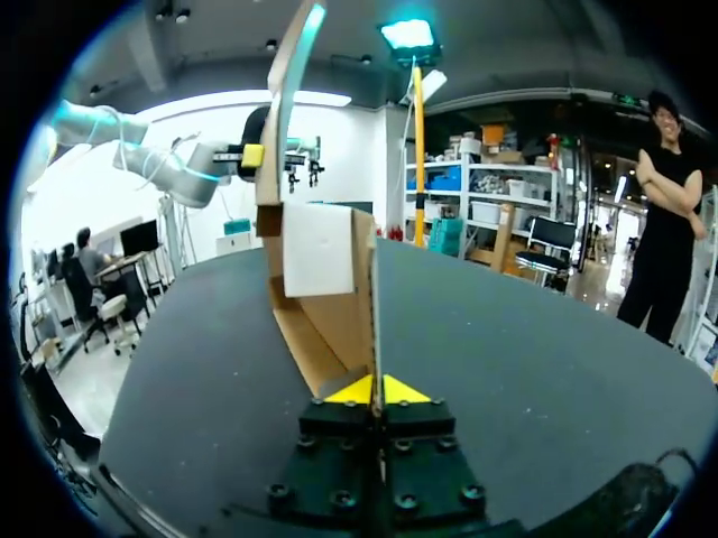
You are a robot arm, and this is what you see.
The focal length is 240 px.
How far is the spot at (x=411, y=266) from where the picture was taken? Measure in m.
~0.519 metres
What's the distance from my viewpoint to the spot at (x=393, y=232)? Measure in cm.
~378.2 centimetres
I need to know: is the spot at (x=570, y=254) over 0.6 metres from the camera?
Yes
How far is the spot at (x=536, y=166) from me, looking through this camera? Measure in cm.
~171.4 centimetres
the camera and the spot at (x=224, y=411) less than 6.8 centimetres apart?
No
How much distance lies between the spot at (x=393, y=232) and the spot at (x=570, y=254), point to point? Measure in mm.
~2932 millimetres
